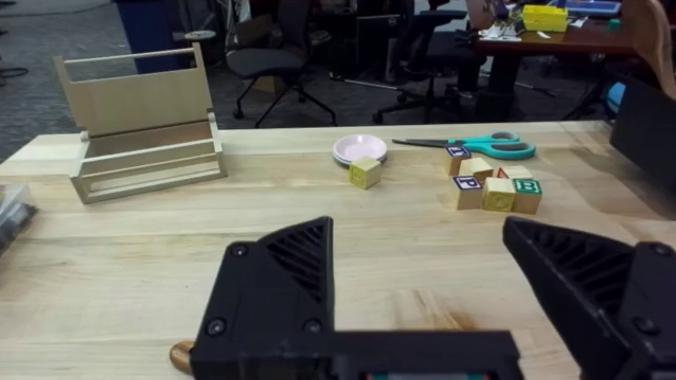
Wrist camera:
Need depth of pixel x=490, y=221 from the camera. Use a full sentence.
=> The distance from the camera to pixel x=490, y=221 is 0.46 meters.
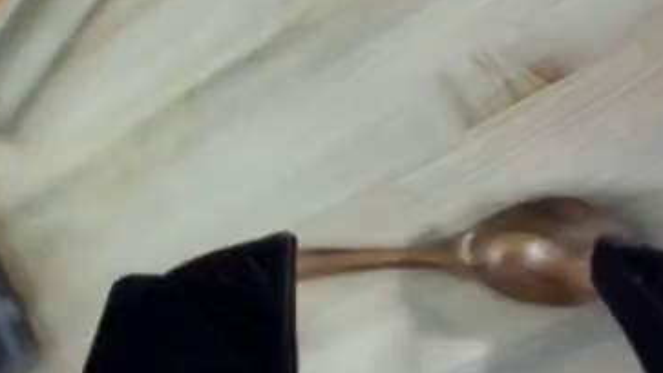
Need depth of pixel x=344, y=213 from the camera. Use a full sentence.
=> The distance from the camera to pixel x=344, y=213 is 0.49 meters.
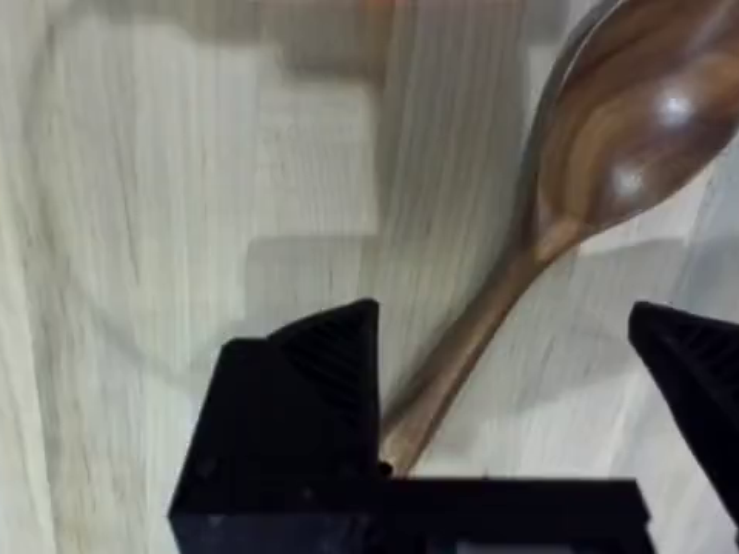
Need depth of pixel x=413, y=66 from the camera. Use a full sentence.
=> The distance from the camera to pixel x=413, y=66 is 0.21 meters.
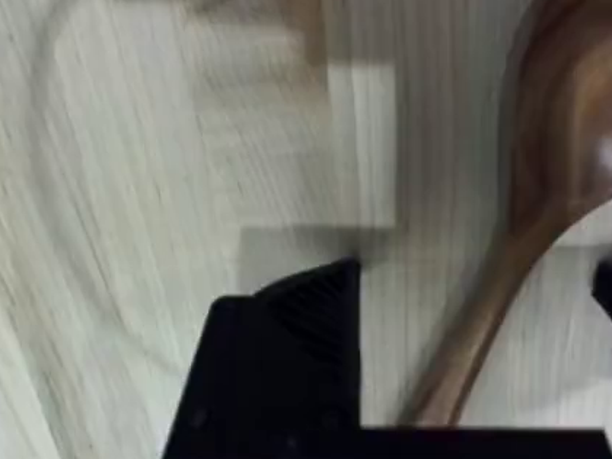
Need depth of pixel x=509, y=112 from the camera. Use a full sentence.
=> The distance from the camera to pixel x=509, y=112 is 0.18 meters.
